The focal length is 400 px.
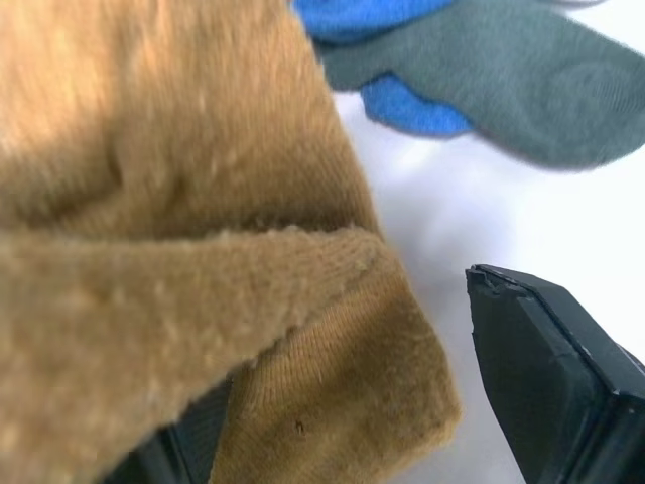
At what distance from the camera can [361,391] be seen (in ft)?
0.30

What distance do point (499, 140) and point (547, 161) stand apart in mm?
19

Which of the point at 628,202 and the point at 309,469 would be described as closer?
the point at 309,469

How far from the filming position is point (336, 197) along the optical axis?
84 mm

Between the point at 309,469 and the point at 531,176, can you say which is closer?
the point at 309,469

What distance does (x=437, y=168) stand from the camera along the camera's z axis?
0.15 m

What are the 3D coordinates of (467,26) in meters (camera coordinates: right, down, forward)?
(0.056, -0.080, 0.147)

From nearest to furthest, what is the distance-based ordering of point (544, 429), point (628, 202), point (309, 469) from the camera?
1. point (544, 429)
2. point (309, 469)
3. point (628, 202)

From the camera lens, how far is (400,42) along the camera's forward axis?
0.15 metres

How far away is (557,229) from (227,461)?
12.1 centimetres

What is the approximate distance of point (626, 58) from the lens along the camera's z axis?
5.97 inches

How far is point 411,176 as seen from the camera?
146 millimetres

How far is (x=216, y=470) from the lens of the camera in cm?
9.0

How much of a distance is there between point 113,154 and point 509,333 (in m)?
0.08

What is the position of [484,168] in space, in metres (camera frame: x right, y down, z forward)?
(0.061, -0.027, 0.145)

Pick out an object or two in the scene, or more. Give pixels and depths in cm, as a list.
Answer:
- sock (171, 203): 6.7 cm

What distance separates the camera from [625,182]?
0.446 feet

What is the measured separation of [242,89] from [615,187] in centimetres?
13.4
